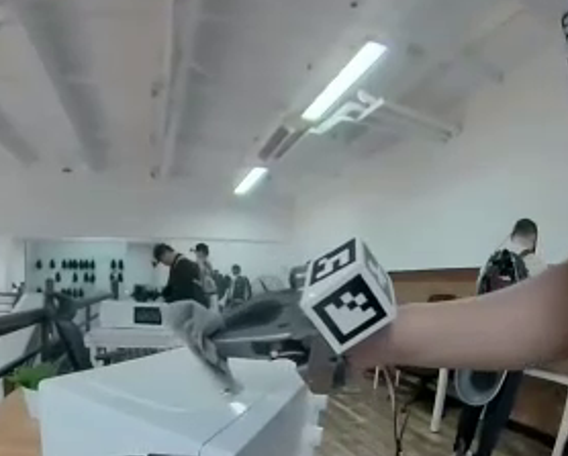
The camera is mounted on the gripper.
Of the spot at pixel (299, 25) and the spot at pixel (274, 258), the more remote from the camera is the spot at pixel (274, 258).
The spot at pixel (287, 334) sits 0.31 metres from the camera.
The spot at pixel (428, 228) sits 3.93 metres from the camera.
Looking through the camera, the spot at pixel (103, 324) is about 2.33 metres away.
The z-distance from the camera to the spot at pixel (37, 29) is 2.12 metres.
The direct distance between the spot at pixel (428, 228) and the spot at pixel (37, 29) works out to 4.57 metres.
The spot at pixel (272, 436) lies at roughly 0.31 metres from the camera.
